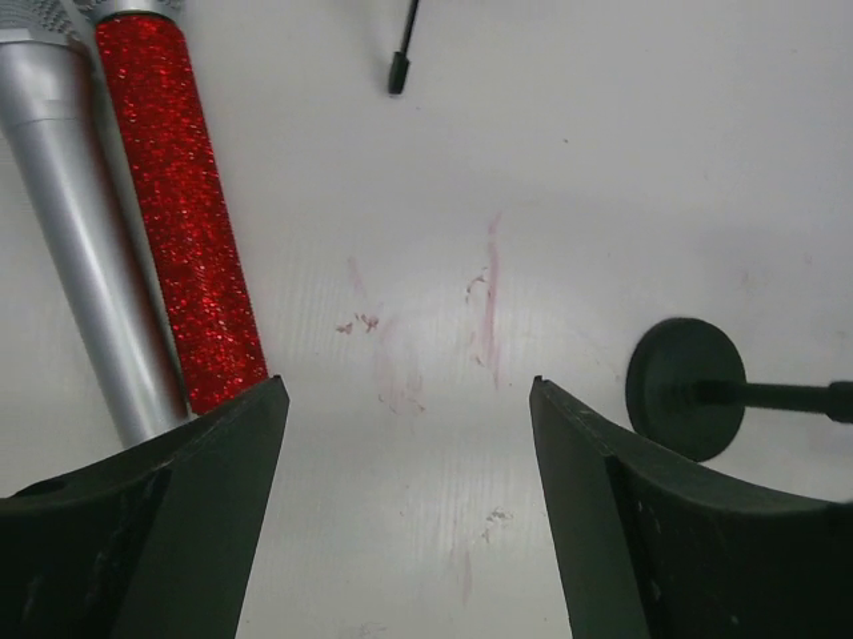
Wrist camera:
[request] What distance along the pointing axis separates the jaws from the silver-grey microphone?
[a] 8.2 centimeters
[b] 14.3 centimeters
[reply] [b]
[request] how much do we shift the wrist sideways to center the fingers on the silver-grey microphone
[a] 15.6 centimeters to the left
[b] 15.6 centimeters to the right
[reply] [a]
